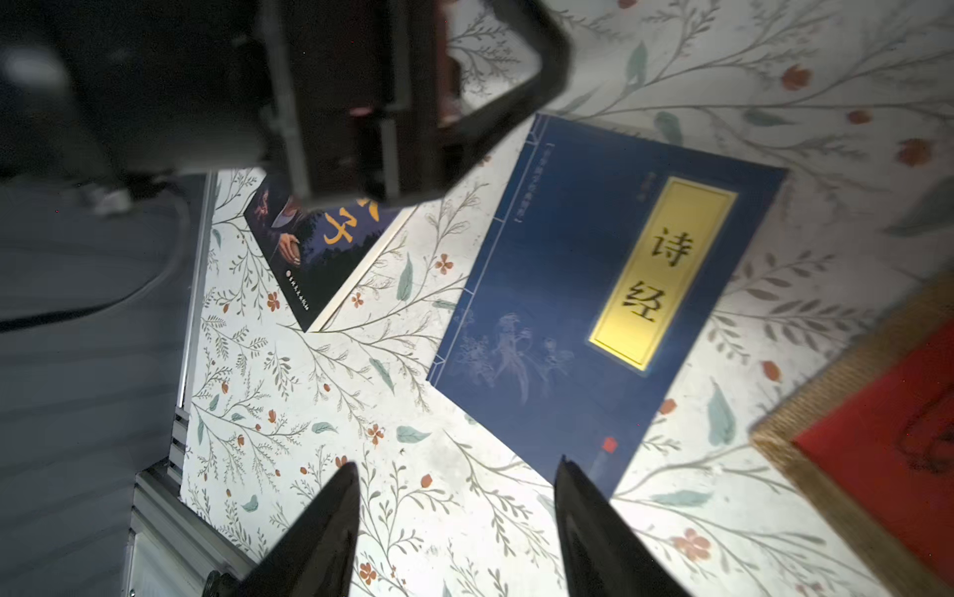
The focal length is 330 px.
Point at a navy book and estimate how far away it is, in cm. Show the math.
Location: (594, 289)
Opposite edges: (489, 229), (695, 340)
Size in pixels = √((695 - 489)² + (340 - 229)²) = 234 px
Real size ≈ 13.5 cm
Distance from the camera = focal length × real size / size in pixels = 330 × 13.5 / 234 = 19.0 cm
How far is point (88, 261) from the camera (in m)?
0.357
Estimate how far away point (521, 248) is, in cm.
22.3
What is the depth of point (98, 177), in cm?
6.6
